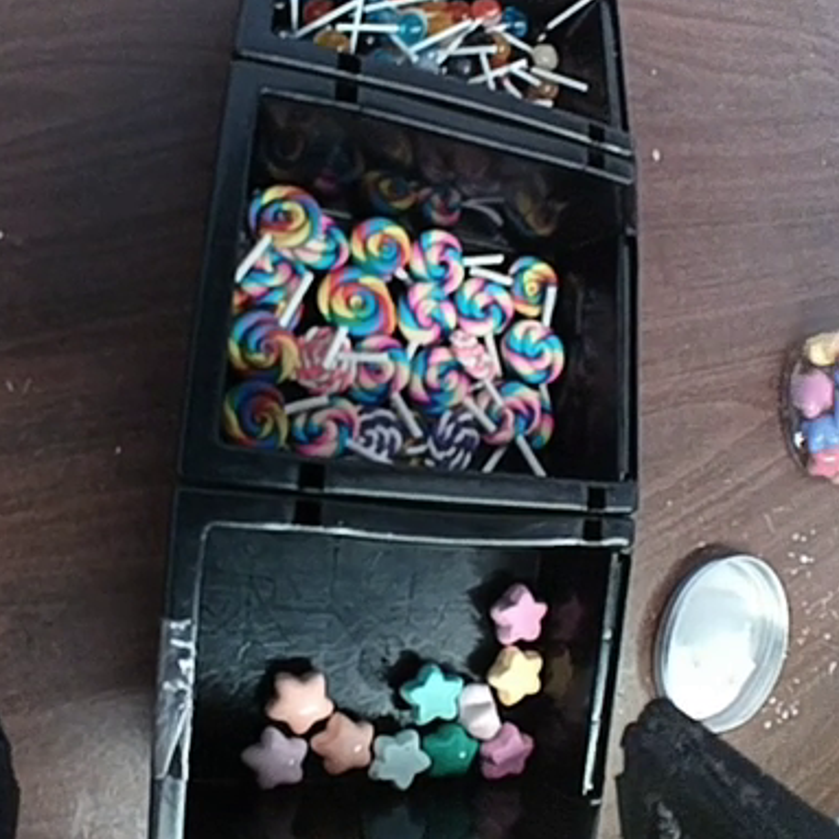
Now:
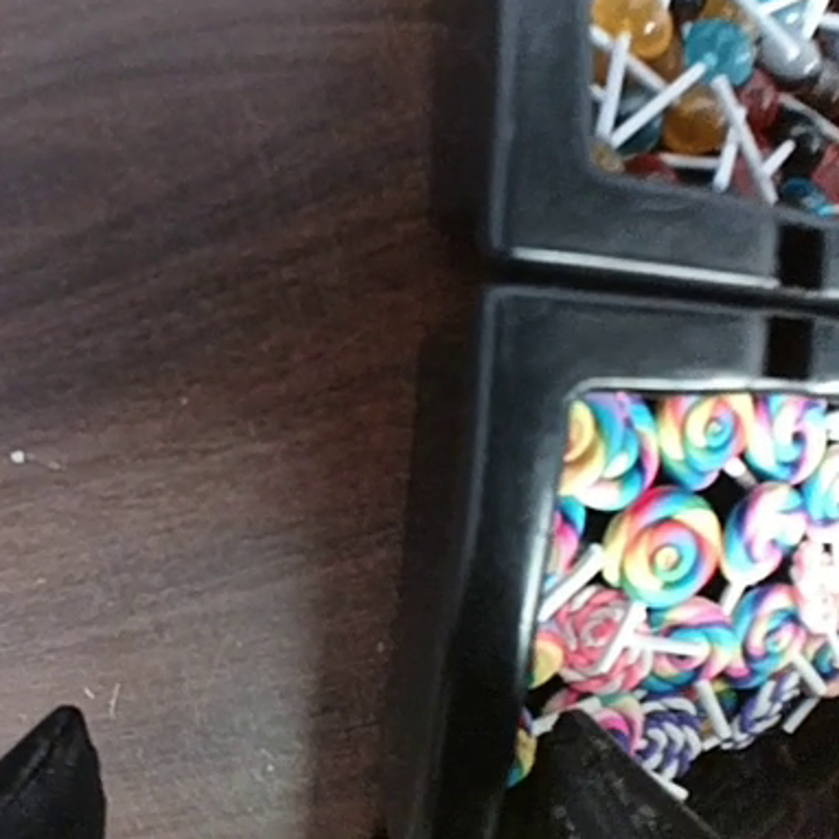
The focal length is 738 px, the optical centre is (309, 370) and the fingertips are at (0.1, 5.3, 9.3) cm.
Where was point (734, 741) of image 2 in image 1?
[433, 454]
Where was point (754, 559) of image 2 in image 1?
[421, 326]
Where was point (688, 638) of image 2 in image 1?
[379, 354]
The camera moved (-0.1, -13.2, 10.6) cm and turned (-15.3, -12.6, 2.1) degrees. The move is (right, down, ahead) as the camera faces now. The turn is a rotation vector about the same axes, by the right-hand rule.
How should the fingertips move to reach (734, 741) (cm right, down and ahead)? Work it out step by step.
In image 1: (433, 454)
Lens distortion: too large to triangulate
Depth ≈ 14.5 cm
Right of the camera ≈ 10.5 cm
Down from the camera ≈ 9.1 cm
From the fingertips = (right, down, depth) - fingertips = (10.5, 9.1, 14.5) - (0.1, 5.3, 9.3) = (10.4, 3.8, 5.2) cm
Between the fingers? no
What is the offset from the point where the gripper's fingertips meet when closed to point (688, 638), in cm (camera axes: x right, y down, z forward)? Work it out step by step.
In image 1: (379, 354)
Lens distortion: too large to triangulate
Depth ≈ 13.7 cm
Right of the camera ≈ 8.1 cm
Down from the camera ≈ 5.7 cm
From the fingertips = (right, down, depth) - fingertips = (8.1, 5.7, 13.7) - (0.1, 5.3, 9.3) = (8.0, 0.4, 4.4) cm
Between the fingers? no
